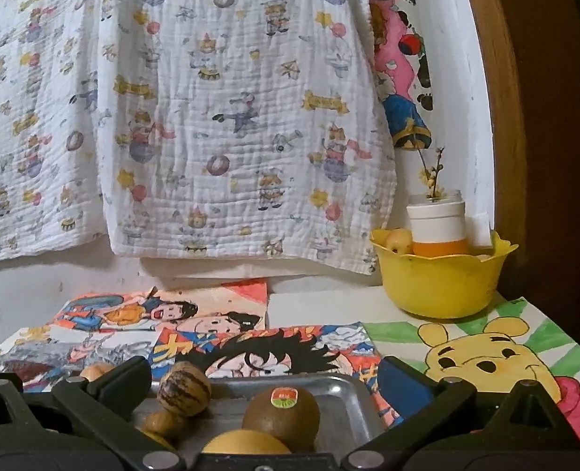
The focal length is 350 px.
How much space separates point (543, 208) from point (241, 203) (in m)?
0.467

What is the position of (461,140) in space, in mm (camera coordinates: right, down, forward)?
(301, -173, 552)

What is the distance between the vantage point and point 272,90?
20.29 inches

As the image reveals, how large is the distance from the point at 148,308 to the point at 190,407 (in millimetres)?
324

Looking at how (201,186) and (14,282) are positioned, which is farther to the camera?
(14,282)

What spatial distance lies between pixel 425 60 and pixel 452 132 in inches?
5.31

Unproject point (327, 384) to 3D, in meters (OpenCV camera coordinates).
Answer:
(0.037, 0.137, 0.305)

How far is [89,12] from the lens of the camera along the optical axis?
47.3 cm

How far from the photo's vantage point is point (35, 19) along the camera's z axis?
1.561ft

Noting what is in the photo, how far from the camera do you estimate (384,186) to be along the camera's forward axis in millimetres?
534

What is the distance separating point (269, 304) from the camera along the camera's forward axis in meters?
0.539

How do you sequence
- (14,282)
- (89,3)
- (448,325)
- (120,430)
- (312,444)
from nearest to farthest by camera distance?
(120,430) → (312,444) → (448,325) → (89,3) → (14,282)

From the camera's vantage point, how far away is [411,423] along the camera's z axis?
64mm

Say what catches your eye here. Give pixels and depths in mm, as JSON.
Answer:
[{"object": "striped fruit", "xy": [184, 388], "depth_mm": 257}, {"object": "yellow fruit", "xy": [246, 443], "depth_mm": 172}, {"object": "grey metal tray", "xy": [335, 390], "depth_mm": 297}, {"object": "sticker", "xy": [283, 398], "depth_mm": 220}, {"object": "yellow bowl", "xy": [443, 287], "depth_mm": 398}]

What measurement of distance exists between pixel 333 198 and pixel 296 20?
0.299 m

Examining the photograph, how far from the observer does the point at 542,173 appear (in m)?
0.413

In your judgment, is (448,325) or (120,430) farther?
(448,325)

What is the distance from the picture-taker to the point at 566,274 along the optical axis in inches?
16.88
